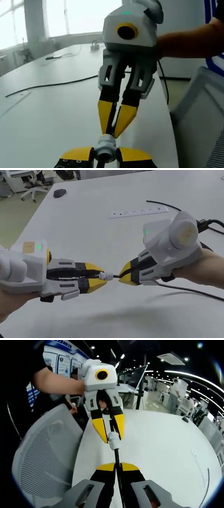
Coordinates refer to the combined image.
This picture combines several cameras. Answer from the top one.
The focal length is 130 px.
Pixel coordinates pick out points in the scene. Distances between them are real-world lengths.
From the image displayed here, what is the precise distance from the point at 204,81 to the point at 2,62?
376.7 cm

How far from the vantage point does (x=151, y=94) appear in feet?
1.545

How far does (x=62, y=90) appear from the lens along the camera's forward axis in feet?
1.739

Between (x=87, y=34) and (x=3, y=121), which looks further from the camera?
(x=87, y=34)

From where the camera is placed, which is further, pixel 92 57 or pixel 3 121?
pixel 92 57

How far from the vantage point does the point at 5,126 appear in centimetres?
30.4

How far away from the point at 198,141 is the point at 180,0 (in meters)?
2.488

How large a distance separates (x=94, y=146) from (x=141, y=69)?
0.653ft

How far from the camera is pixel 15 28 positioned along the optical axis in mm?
2744

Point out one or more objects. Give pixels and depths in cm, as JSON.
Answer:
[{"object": "gland", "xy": [105, 149], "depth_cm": 10.8}]

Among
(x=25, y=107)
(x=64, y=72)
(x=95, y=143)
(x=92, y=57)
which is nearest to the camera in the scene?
(x=95, y=143)

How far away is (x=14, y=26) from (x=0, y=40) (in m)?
0.995

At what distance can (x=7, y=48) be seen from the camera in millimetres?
3033

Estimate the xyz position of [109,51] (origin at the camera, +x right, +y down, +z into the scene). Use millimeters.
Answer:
(-4, -53, 205)

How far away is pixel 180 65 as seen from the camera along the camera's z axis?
232.1 centimetres

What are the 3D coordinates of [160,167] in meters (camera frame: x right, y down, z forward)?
(0.099, 0.163, 0.208)

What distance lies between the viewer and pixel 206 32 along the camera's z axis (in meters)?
0.252

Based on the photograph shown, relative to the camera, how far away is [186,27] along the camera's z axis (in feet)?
6.408
